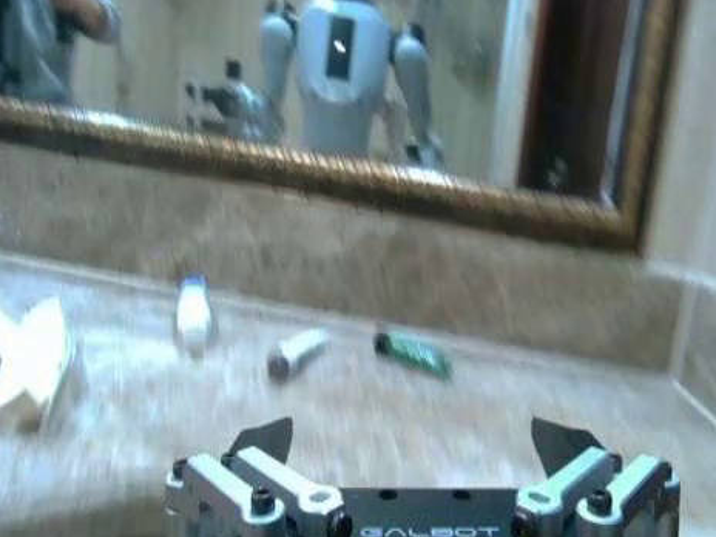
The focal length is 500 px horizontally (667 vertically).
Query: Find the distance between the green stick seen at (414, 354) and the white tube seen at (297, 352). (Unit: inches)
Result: roughly 6.0 in
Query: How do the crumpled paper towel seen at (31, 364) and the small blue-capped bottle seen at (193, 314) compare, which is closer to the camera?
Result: the crumpled paper towel
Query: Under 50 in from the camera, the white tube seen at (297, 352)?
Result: yes
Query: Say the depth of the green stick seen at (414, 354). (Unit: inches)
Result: roughly 25.2 in
